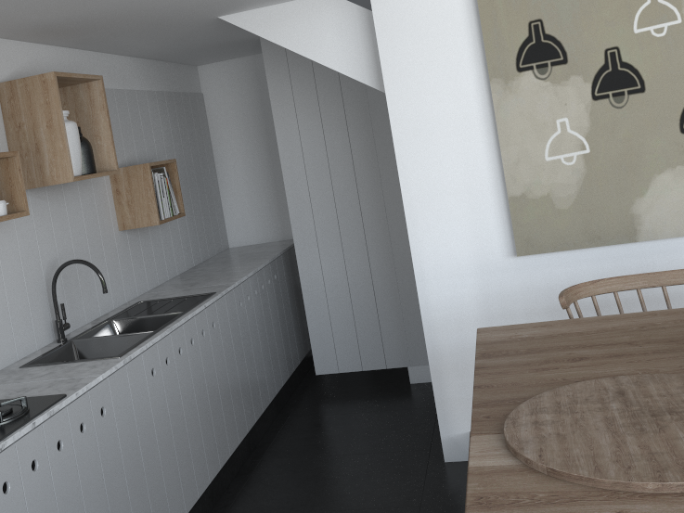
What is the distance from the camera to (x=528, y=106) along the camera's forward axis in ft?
11.9

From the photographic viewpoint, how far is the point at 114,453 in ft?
9.83

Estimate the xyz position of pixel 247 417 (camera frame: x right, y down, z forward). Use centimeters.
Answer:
(-51, 86, 446)

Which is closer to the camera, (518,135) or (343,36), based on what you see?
(518,135)

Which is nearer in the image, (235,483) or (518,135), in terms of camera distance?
(518,135)

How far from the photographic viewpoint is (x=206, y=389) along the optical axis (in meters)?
3.94

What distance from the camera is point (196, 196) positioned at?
5664 mm

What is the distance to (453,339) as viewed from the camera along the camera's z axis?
3917 mm

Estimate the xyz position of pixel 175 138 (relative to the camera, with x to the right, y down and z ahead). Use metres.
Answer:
(-1.12, -0.79, 5.41)

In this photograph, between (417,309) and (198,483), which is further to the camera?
(417,309)

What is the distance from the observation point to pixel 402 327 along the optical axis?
5.20 m

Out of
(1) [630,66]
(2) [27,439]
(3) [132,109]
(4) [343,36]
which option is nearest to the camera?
(2) [27,439]

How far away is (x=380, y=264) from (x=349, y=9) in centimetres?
178

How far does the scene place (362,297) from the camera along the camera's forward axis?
205 inches

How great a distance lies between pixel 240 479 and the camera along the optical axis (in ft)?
13.6

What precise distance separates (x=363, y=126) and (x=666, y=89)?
6.37 ft

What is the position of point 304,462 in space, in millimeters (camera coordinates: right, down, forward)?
(-189, 1034, 4255)

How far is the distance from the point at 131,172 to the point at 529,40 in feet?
7.12

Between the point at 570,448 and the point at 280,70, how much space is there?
12.3ft

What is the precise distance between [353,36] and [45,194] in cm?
165

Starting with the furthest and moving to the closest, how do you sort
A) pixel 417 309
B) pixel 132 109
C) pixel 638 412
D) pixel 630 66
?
pixel 417 309 → pixel 132 109 → pixel 630 66 → pixel 638 412

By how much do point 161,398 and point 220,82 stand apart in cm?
320

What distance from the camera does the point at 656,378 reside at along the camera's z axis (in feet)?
6.76
